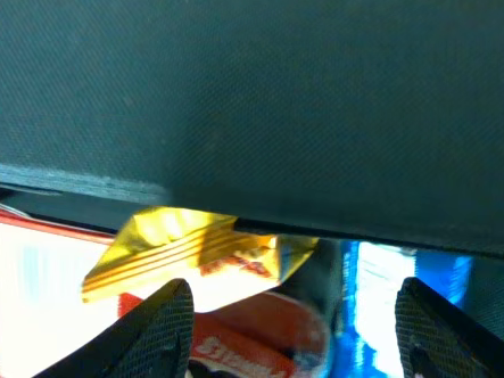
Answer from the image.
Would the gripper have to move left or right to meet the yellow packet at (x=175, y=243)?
Left.
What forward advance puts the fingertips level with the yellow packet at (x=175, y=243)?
19 millimeters.
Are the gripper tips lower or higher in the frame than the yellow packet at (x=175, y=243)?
Lower.
